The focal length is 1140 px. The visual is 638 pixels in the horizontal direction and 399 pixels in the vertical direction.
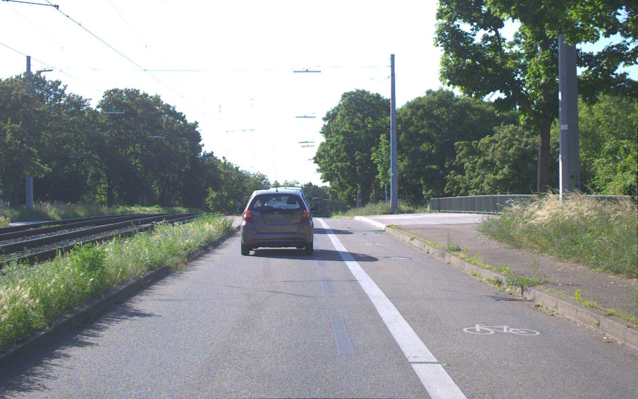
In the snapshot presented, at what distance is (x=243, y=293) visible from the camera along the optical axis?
53.6 ft

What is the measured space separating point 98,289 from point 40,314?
2778 millimetres

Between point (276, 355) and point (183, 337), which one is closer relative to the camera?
point (276, 355)

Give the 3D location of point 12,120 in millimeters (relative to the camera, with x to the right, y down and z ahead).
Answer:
(-18238, -4469, 68221)

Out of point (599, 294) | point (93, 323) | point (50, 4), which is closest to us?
point (93, 323)

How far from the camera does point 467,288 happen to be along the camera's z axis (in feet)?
58.5

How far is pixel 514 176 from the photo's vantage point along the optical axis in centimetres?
6856

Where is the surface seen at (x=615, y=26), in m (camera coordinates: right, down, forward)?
(5.50, -3.09, 20.97)

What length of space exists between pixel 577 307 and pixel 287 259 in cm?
1180

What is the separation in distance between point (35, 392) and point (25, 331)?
4.44 ft

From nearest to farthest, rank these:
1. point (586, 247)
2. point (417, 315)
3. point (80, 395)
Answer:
point (80, 395)
point (417, 315)
point (586, 247)

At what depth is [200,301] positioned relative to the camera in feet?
50.0

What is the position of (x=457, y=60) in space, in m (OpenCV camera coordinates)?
(3.65, -3.48, 29.56)

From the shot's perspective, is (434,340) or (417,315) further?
(417,315)

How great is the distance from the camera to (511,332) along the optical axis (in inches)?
479

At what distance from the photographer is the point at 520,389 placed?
344 inches

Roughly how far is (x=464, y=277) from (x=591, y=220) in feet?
13.0

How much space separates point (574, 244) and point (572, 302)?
7.10 m

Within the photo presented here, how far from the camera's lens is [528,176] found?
2707 inches

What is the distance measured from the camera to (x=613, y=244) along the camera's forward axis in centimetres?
1904

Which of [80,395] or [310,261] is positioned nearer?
[80,395]

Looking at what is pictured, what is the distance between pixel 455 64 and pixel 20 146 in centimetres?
4842

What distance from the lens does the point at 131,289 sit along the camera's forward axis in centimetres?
1559
